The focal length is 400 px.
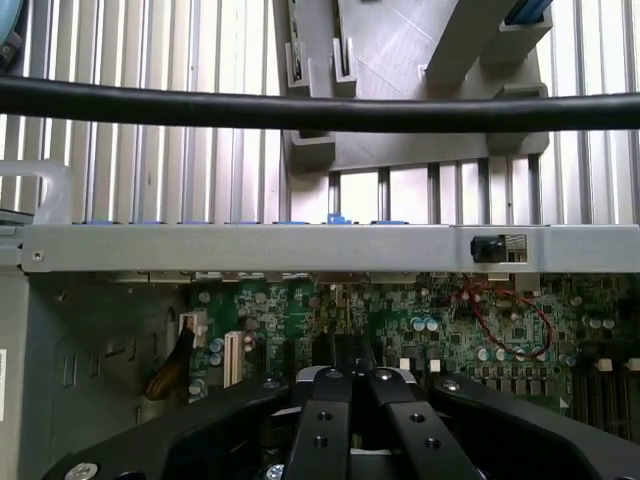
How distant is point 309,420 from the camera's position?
0.286 feet

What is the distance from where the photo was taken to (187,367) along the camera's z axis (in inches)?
11.26

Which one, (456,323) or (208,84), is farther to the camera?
(208,84)

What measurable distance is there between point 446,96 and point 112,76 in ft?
0.905

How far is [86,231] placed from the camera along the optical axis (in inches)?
5.53

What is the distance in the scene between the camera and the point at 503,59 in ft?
1.011

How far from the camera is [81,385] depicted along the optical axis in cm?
17.8

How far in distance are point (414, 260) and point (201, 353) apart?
0.678 ft

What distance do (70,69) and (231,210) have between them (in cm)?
18.5

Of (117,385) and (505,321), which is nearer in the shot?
(117,385)

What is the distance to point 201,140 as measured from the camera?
0.321 metres

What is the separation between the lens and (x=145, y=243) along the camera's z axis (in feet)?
0.459

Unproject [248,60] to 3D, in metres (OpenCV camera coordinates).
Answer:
(-0.059, -0.153, 0.325)

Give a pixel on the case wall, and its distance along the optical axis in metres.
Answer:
(250, 246), 0.139 metres

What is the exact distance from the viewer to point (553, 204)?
1.017ft

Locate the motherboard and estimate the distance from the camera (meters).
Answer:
[400,320], 0.286 meters

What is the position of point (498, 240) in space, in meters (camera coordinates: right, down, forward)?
(0.063, -0.001, 0.138)

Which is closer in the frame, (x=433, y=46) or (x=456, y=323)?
(x=456, y=323)

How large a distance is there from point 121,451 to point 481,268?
119 millimetres

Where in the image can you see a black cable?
[300, 112]
